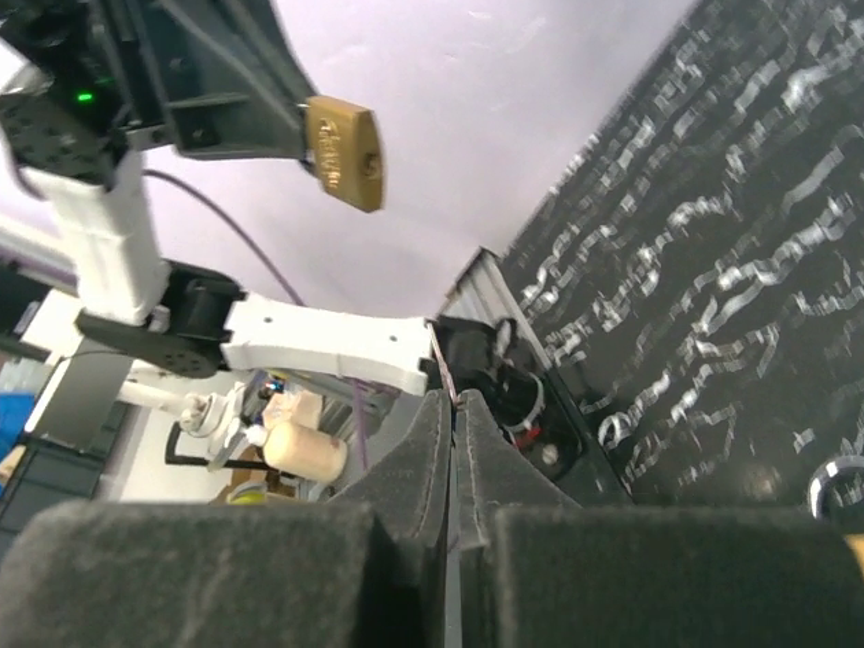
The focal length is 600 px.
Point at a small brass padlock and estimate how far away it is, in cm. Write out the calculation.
Location: (339, 122)
Endpoints: (344, 102), (344, 201)
Size in pixels = 201 - 102 = 99 px
True size ~ 3.5 cm
Distance = focal length * true size / size in pixels = 600 * 3.5 / 99 = 21.2 cm
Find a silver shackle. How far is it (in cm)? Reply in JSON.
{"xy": [844, 466], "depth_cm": 36.6}
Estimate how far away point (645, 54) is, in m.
0.76
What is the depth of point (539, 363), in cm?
67.5
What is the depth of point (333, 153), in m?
0.21
